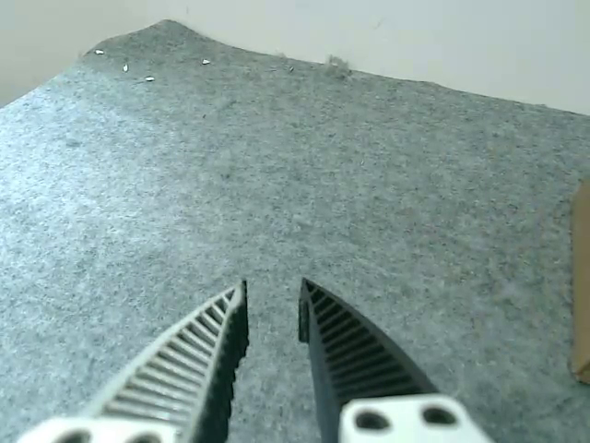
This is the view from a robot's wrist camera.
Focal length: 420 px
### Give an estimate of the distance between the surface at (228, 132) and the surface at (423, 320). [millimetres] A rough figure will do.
approximately 264 millimetres

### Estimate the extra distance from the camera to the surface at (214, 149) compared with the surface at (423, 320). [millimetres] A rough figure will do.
approximately 138 millimetres

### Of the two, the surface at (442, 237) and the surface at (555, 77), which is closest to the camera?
the surface at (442, 237)

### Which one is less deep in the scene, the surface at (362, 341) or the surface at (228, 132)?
the surface at (362, 341)

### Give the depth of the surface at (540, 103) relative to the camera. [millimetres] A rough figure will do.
approximately 435 millimetres

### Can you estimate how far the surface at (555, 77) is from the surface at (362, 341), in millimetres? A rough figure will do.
approximately 430 millimetres

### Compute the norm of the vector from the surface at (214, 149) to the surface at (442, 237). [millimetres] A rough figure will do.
approximately 223 millimetres

